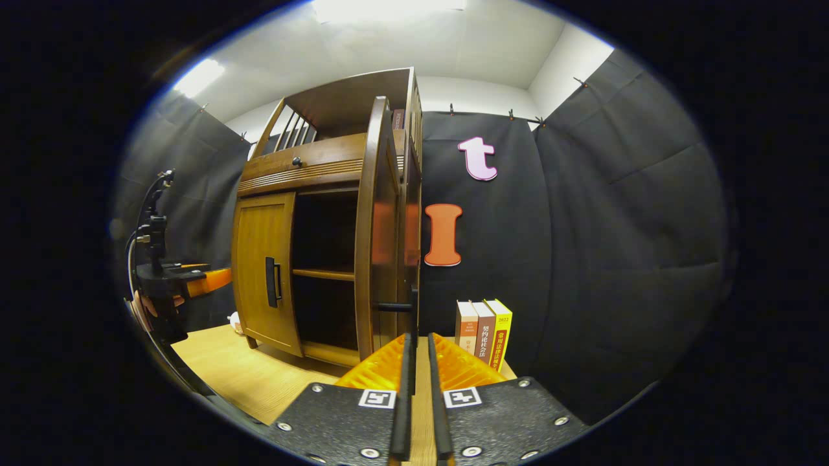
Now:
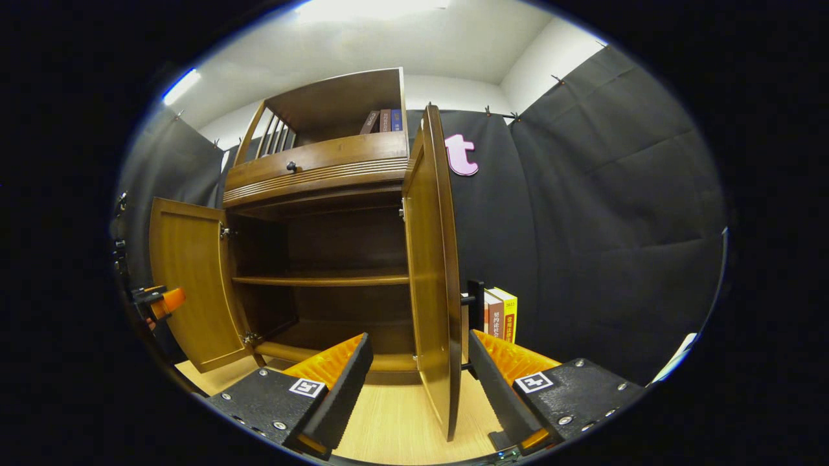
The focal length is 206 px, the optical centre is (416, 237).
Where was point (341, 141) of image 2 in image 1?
[344, 138]
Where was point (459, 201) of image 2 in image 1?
[473, 206]
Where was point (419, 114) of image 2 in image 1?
[441, 116]
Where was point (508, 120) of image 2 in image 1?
[532, 125]
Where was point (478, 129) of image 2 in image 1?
[500, 133]
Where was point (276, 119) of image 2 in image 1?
[296, 115]
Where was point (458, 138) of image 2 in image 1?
[478, 141]
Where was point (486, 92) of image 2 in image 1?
[513, 96]
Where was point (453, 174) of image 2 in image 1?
[469, 178]
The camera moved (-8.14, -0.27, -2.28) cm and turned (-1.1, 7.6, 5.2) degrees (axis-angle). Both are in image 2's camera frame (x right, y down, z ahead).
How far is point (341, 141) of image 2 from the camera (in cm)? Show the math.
Match in image 1: (344, 138)
Lens distortion: too large to triangulate
Depth ~ 45.7 cm
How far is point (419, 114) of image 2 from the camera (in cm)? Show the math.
Match in image 1: (441, 116)
Lens distortion: too large to triangulate
Depth ~ 106.0 cm
